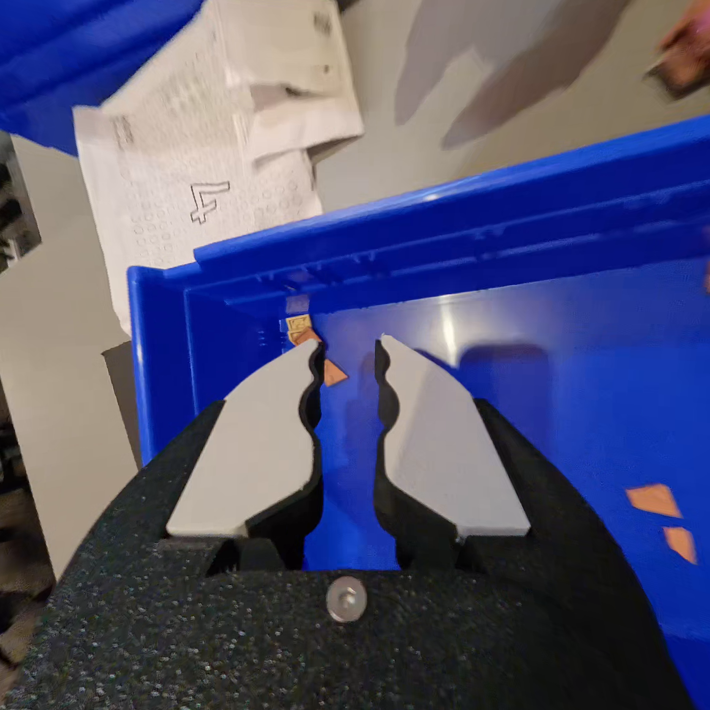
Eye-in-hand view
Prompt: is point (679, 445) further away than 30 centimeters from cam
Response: No

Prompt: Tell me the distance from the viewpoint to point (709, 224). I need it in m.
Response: 0.132 meters

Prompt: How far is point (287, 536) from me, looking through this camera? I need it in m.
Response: 0.070 meters

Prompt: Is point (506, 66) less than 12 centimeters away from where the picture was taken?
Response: No

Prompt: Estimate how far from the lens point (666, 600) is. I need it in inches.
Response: 6.6 inches

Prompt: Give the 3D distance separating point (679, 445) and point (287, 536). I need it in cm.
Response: 19.7 centimeters

